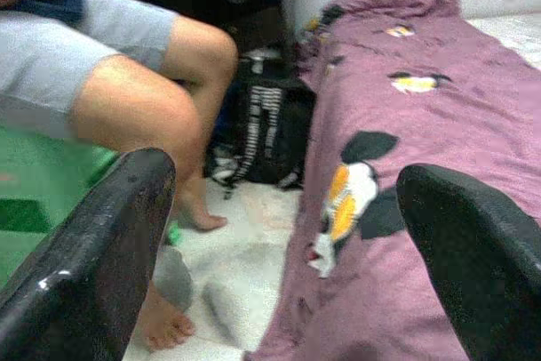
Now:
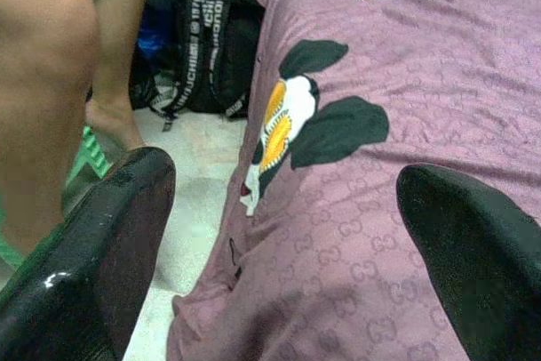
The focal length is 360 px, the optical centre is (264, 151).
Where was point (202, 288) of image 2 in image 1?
[269, 345]
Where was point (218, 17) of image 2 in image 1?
[276, 101]
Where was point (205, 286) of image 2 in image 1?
[272, 343]
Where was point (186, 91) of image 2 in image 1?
[246, 164]
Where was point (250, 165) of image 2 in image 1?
[319, 234]
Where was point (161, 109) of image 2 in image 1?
[221, 179]
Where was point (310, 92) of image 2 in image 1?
[370, 176]
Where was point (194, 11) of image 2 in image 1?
[254, 96]
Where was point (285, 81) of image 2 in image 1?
[347, 165]
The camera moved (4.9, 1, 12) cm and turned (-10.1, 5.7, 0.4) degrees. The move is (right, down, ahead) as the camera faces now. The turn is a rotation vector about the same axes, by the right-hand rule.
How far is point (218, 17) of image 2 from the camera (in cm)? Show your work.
In image 1: (276, 101)
Lens distortion: small
Corrected for the turn = (276, 101) rotated by (10.1, -5.7, -0.4) degrees = (239, 34)
Parallax in x = 239 − 218 = 21 px
Pixels from centre = 239 − 264 = -25 px
Depth = (focal length × move right − pixels from centre × move ahead) / parallax = (360 × 4.9 − (-25) × 12) / 21 = (1764 − (-300)) / 21 = 2064 / 21 = 98.3 cm
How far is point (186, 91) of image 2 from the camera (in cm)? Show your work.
In image 1: (246, 164)
Lens distortion: small
Corrected for the turn = (246, 164) rotated by (10.1, -5.7, -0.4) degrees = (209, 100)
Parallax in x = 209 − 186 = 23 px
Pixels from centre = 209 − 264 = -55 px
Depth = (focal length × move right − pixels from centre × move ahead) / parallax = (360 × 4.9 − (-55) × 12) / 23 = (1764 − (-660)) / 23 = 2424 / 23 = 105.4 cm
